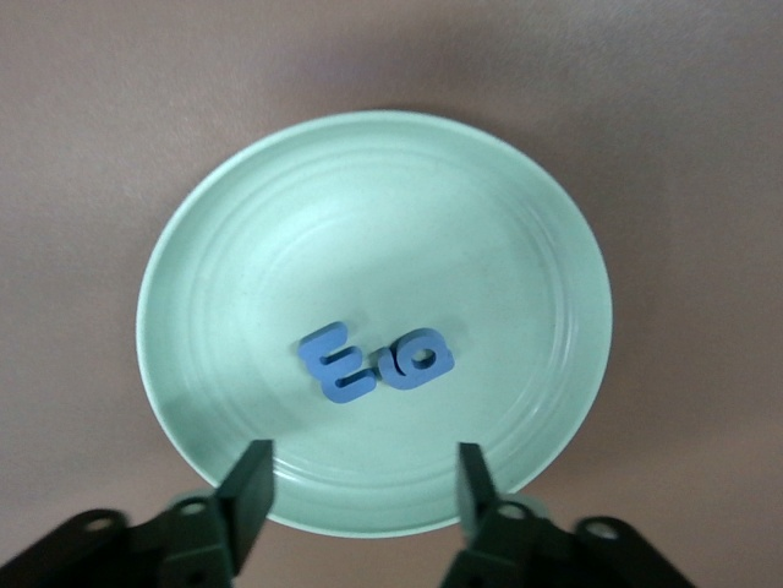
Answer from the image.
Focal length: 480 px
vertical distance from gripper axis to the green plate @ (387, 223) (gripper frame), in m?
up: 0.09m
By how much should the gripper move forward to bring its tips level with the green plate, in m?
0.05m
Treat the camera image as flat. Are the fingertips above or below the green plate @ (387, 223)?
below
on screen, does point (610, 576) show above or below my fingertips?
below
